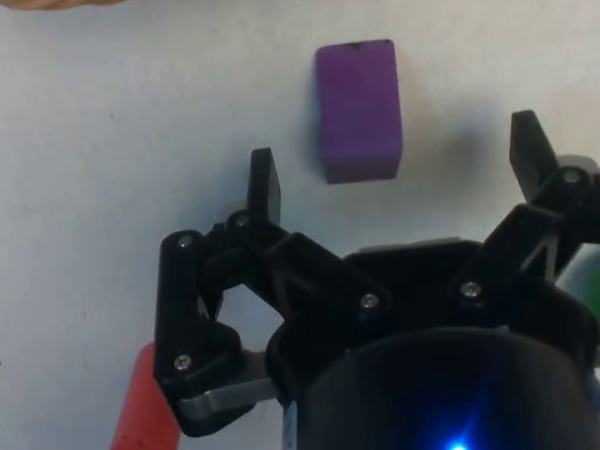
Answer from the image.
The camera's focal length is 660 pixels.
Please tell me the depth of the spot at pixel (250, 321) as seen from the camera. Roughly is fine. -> 321 mm.
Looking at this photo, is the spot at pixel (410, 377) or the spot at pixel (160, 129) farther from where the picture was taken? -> The spot at pixel (160, 129).
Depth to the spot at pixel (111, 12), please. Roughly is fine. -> 242 mm.
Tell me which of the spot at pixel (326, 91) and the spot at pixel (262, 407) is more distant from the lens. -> The spot at pixel (262, 407).
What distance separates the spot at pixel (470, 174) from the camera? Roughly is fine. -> 277 mm.
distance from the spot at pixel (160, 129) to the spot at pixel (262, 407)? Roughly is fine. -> 166 mm.
